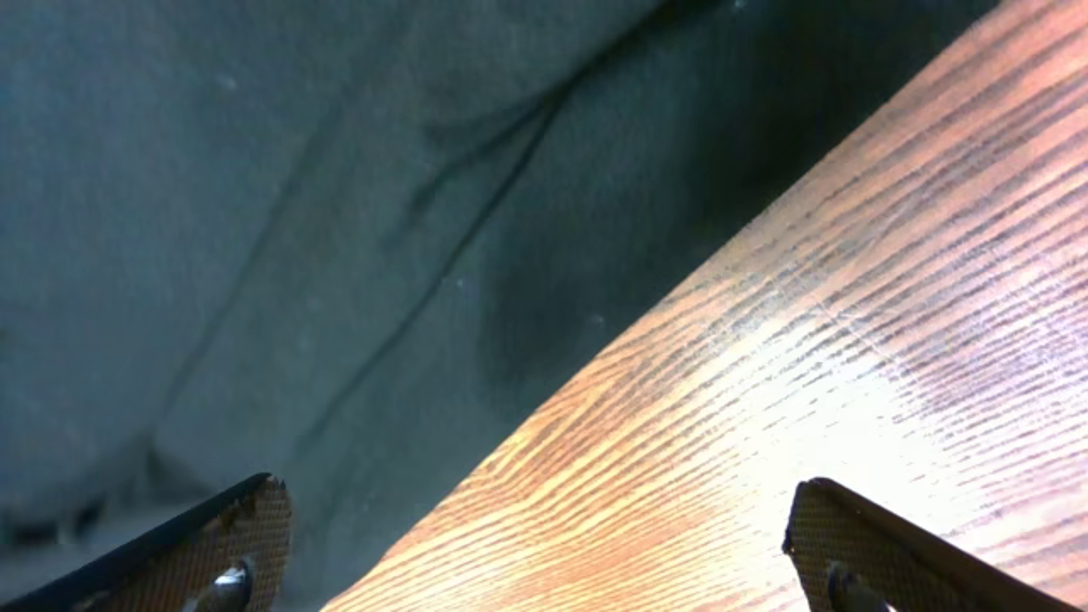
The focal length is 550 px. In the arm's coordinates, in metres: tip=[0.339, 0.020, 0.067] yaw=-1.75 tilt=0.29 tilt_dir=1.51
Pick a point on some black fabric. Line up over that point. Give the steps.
Black fabric: pixel (357, 203)
Where the gripper would land: (615, 313)
Error right in the image ≈ -0.082 m
Error up in the image ≈ 0.025 m
Image right, in the arm's axes = (cos(yaw), sin(yaw)) = (cos(-1.75), sin(-1.75)) = (-0.178, -0.984)
Image up, in the arm's axes = (-sin(yaw), cos(yaw)) = (0.984, -0.178)
Move = error right · image right + error up · image up = -0.082 · (-0.178, -0.984) + 0.025 · (0.984, -0.178) = (0.039, 0.076) m
Goal = tip + move = (0.339, 0.020) + (0.039, 0.076) = (0.378, 0.096) m
Length of the move = √(0.039² + 0.076²) = 0.085 m
Lined up to begin with (within 0.02 m)? 0.085 ≥ 0.02, so no
